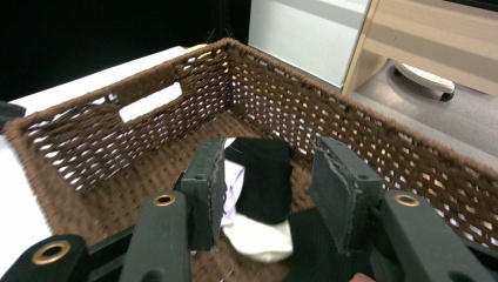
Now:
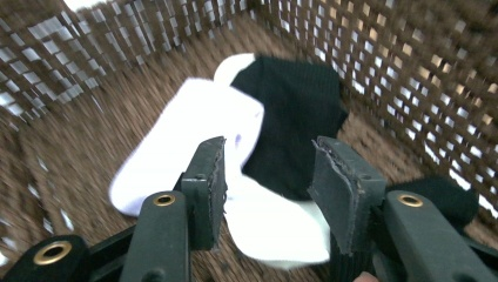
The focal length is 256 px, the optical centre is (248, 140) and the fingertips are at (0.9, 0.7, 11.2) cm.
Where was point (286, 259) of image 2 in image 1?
[268, 251]
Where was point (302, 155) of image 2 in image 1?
[270, 193]
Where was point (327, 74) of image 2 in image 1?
[280, 144]
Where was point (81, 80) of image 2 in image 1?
[119, 162]
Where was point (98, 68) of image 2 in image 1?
[131, 154]
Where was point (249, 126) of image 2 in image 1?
[237, 179]
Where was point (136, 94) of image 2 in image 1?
[157, 170]
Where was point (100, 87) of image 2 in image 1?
[131, 167]
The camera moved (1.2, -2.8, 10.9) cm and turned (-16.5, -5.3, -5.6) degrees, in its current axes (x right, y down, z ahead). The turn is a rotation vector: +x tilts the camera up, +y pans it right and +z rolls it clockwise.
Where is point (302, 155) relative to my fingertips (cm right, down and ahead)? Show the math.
Match in image 1: (270, 193)
Lens distortion: small
With the camera's turn undone = (270, 193) rotated by (16.5, 5.3, 5.6) degrees = (292, 122)
Shift in y = 122 − 155 = -33 px
Pixels from centre = 122 − 140 = -18 px
Depth = (focal length × move down − pixels from centre × move ahead) ÷ shift = (256 × (-2.8) − (-18) × 10.9) ÷ (-33) = (-716.8 − (-196.2)) ÷ (-33) = -520.6 ÷ (-33) = 15.8 cm
Right of the camera = (x − centre x) × depth ÷ focal length = (302 − 248) × 15.8 ÷ 256 = 3.3 cm
Down from the camera = (y − centre y) × depth ÷ focal length = (155 − 140) × 15.8 ÷ 256 = 0.9 cm
From the fingertips = (right, down, depth) − fingertips = (3.3, 0.9, 15.8) − (0.9, 0.7, 11.2) = (2.4, 0.2, 4.6) cm
Between the fingers? no
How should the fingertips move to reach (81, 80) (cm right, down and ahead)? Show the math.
Match in image 1: (119, 162)
Lens distortion: small
With the camera's turn undone = (119, 162) rotated by (16.5, 5.3, 5.6) degrees = (147, 77)
Shift in x = 147 − 81 = 66 px
Pixels from centre = 147 − 248 = -101 px
Depth = (focal length × move right − pixels from centre × move ahead) ÷ shift = (256 × 1.2 − (-101) × 10.9) ÷ 66 = (307.2 − (-1100.9)) ÷ 66 = 1408.1 ÷ 66 = 21.3 cm
Right of the camera ≈ -14.0 cm
Down from the camera ≈ -5.1 cm
From the fingertips = (right, down, depth) − fingertips = (-14.0, -5.1, 21.3) − (0.9, 0.7, 11.2) = (-14.9, -5.8, 10.1) cm
Between the fingers? no
